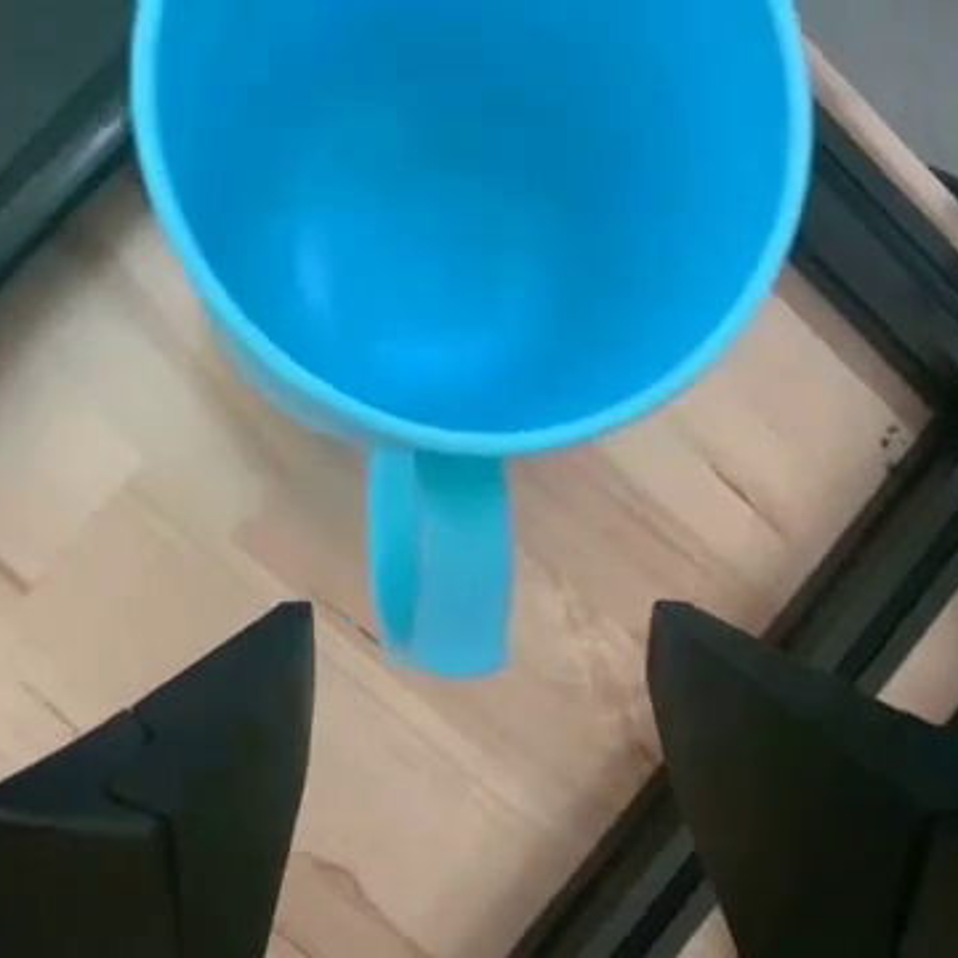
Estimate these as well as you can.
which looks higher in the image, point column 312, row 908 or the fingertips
the fingertips
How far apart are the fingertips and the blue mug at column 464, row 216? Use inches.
~4.4 inches
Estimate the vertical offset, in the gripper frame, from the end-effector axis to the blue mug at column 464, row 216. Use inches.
1.7 inches up
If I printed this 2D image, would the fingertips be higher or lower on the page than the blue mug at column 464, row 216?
lower
